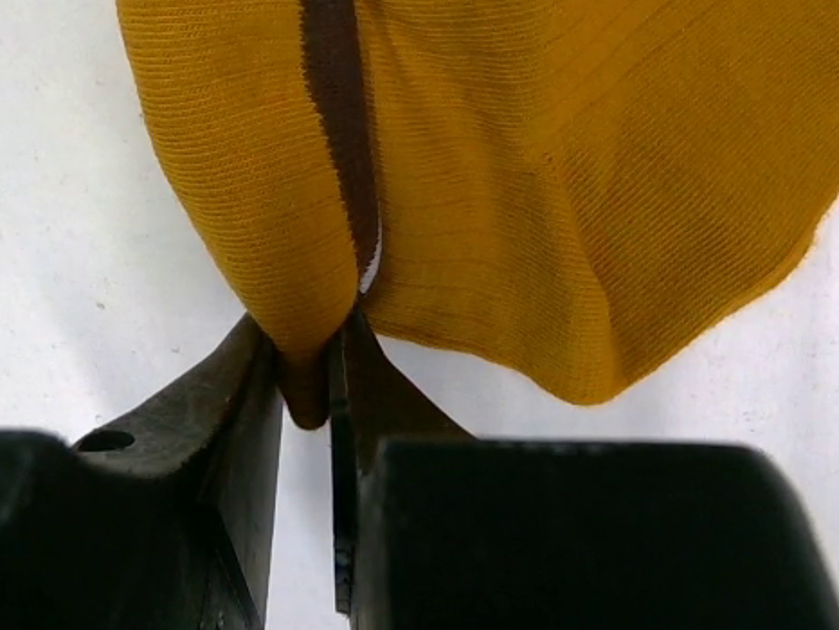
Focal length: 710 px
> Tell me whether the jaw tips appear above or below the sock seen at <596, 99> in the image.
Below.
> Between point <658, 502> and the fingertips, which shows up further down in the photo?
Point <658, 502>.
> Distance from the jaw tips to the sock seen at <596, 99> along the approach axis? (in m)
0.015 m.
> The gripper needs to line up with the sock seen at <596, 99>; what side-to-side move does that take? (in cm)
Right: 5.2 cm.
